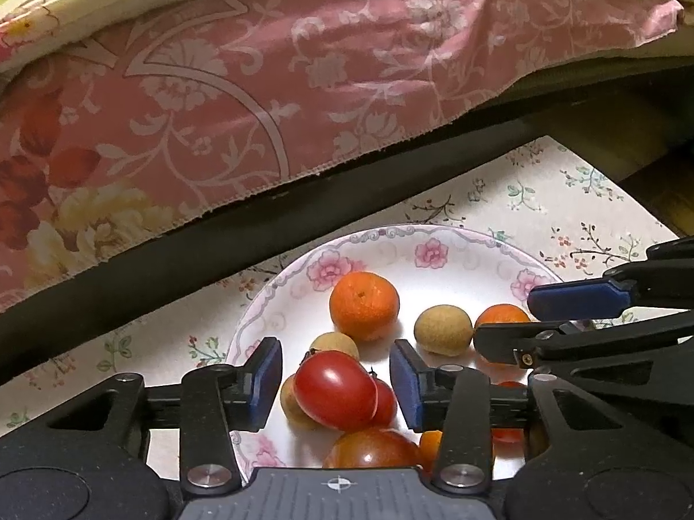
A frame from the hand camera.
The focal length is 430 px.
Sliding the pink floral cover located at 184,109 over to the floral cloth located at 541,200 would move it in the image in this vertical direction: down.
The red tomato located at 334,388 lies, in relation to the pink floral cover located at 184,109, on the right side of it in the image.
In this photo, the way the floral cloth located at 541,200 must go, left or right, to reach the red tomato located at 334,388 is left.
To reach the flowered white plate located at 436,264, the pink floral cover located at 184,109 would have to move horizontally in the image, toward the right.
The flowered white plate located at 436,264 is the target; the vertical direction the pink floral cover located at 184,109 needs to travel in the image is down.
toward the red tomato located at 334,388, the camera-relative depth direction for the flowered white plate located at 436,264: closer
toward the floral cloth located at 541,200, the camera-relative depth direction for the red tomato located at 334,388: farther
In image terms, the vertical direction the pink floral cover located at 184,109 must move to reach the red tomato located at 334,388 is down.
